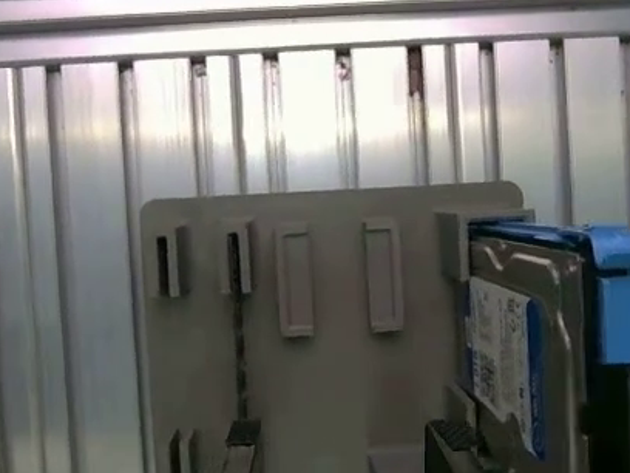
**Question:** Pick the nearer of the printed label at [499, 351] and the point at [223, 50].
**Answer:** printed label at [499, 351]

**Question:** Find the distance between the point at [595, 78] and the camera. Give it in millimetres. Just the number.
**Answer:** 340

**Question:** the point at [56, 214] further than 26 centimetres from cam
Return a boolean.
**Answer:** True

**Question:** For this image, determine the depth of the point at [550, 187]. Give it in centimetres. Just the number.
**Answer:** 34.2

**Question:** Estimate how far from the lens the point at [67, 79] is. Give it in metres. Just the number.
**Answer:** 0.330

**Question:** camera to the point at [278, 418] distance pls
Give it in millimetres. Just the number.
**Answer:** 336

